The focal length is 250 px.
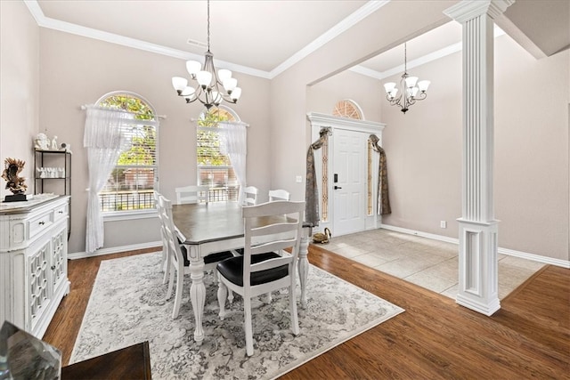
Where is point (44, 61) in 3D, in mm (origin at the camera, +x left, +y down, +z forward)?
(3263, -1743, 3418)

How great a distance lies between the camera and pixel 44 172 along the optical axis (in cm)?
322

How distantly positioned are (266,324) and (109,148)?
345cm

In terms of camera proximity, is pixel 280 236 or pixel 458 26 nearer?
pixel 280 236

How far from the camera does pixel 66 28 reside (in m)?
3.52

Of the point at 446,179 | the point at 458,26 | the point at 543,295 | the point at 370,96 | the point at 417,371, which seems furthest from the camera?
the point at 370,96

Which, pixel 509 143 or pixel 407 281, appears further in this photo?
pixel 509 143

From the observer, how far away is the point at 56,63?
11.4 ft

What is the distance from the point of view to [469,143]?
2275 millimetres

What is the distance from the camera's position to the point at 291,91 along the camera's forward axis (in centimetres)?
465

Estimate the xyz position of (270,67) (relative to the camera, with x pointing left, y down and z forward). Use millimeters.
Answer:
(288, -2408, 4926)

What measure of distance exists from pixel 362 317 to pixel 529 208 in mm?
3230

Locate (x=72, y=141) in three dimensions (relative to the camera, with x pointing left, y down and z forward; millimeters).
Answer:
(3034, -687, 3592)

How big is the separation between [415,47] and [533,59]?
1.62 m

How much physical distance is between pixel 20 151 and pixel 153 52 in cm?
237

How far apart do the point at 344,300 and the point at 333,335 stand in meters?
0.57

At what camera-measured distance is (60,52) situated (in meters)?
3.51

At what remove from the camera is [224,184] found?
4805 millimetres

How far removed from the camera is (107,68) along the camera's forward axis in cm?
379

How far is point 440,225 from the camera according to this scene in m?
4.56

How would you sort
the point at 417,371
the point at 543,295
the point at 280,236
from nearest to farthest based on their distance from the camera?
1. the point at 417,371
2. the point at 280,236
3. the point at 543,295

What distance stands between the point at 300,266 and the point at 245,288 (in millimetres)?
667

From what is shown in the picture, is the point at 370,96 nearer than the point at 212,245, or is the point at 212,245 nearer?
the point at 212,245
